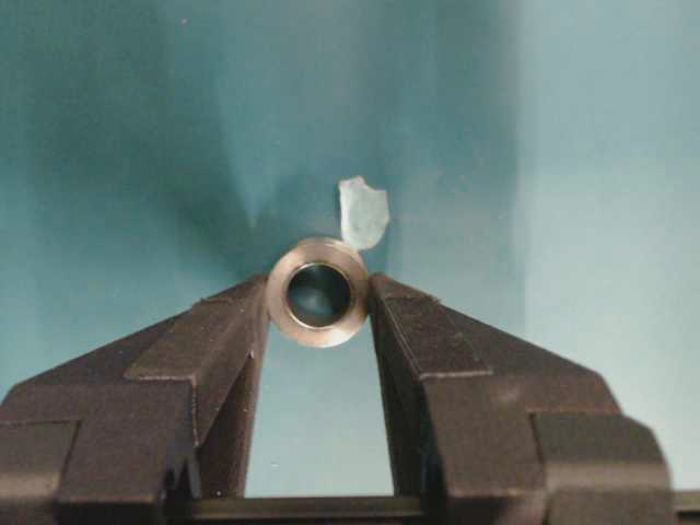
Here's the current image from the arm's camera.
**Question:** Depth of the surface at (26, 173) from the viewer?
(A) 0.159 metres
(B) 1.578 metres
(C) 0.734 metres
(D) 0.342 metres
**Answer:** (A)

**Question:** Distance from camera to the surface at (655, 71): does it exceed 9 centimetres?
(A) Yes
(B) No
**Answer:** (A)

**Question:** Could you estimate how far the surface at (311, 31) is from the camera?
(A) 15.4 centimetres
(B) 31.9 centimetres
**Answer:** (A)

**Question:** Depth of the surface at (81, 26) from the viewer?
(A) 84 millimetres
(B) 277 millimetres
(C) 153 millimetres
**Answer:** (C)

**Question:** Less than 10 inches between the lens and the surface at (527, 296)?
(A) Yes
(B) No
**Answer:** (A)

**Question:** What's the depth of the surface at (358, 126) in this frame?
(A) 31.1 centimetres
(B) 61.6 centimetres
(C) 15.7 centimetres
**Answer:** (C)

